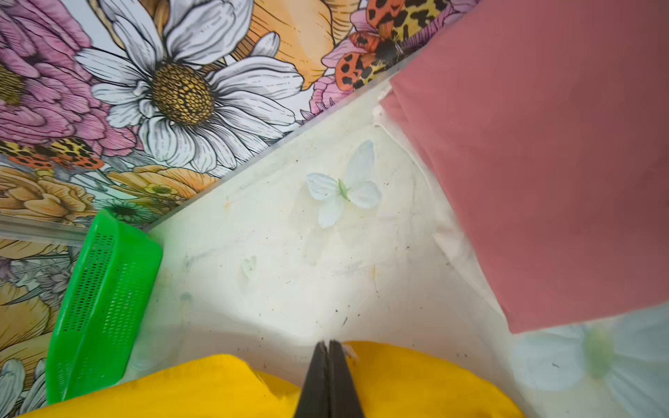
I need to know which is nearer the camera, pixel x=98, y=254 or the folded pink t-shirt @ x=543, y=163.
the folded pink t-shirt @ x=543, y=163
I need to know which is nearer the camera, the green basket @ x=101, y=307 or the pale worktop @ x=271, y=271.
the pale worktop
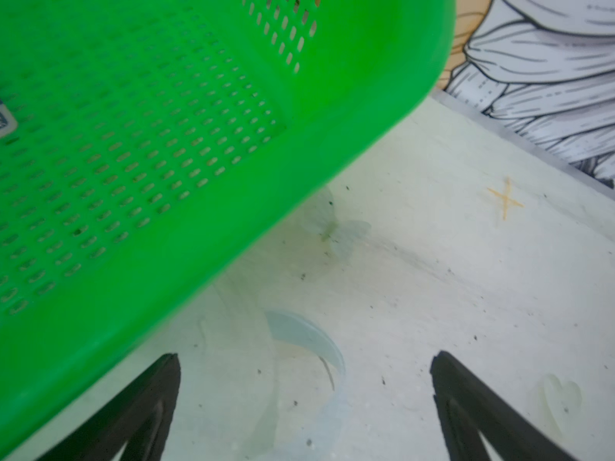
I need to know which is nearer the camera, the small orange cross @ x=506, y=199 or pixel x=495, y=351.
pixel x=495, y=351
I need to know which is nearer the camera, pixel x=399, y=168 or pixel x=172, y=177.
pixel x=172, y=177
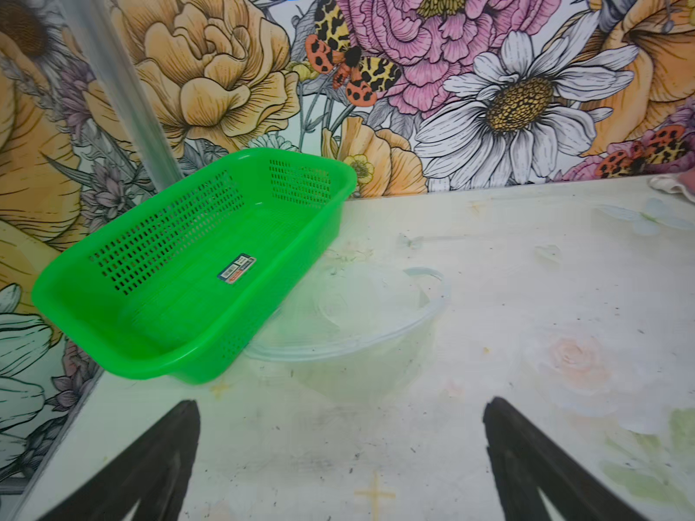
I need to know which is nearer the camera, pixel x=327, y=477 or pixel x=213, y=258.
pixel x=327, y=477
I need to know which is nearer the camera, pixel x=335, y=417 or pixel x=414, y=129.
pixel x=335, y=417
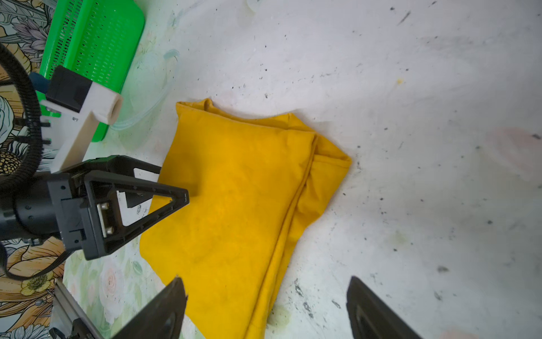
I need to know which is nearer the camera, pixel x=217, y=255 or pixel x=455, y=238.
pixel x=455, y=238
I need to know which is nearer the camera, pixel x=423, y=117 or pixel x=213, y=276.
pixel x=423, y=117
